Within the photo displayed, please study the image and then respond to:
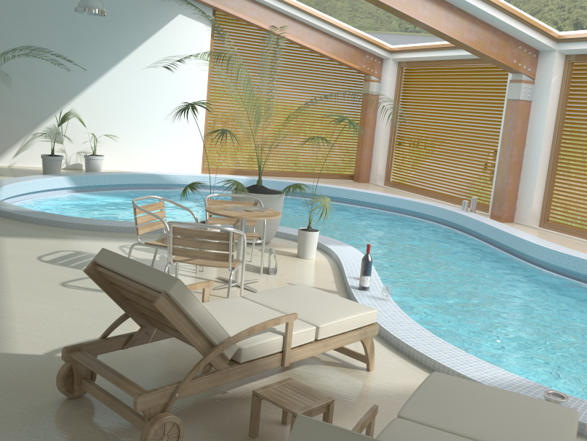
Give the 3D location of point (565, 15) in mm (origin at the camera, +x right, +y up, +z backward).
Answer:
(7540, 5669, -18007)

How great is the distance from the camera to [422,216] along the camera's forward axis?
13.0 meters

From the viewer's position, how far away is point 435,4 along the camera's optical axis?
10272mm

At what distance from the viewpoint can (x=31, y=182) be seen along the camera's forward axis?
10.9 meters

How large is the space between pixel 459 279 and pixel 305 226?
337 cm

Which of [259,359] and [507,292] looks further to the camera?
[507,292]

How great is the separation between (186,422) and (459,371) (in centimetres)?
189

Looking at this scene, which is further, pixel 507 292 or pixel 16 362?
pixel 507 292

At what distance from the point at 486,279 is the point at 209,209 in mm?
4224

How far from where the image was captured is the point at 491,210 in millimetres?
11965

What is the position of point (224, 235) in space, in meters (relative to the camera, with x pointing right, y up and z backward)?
(-0.55, -0.12, -5.17)

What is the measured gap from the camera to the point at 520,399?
10.2ft

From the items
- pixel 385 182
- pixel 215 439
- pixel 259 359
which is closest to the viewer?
pixel 215 439

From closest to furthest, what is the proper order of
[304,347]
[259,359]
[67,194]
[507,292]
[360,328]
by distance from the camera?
1. [259,359]
2. [304,347]
3. [360,328]
4. [507,292]
5. [67,194]

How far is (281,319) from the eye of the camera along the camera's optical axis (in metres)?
3.59

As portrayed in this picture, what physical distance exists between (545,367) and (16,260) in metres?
4.94

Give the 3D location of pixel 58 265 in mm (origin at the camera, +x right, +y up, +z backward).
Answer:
(-2277, -431, -6231)

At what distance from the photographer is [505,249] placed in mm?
10466

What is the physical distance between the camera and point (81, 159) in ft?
44.4

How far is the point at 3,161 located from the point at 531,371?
36.4 feet

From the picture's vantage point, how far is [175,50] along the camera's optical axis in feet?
45.7

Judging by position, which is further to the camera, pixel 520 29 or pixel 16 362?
pixel 520 29

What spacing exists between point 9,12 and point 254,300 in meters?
10.7
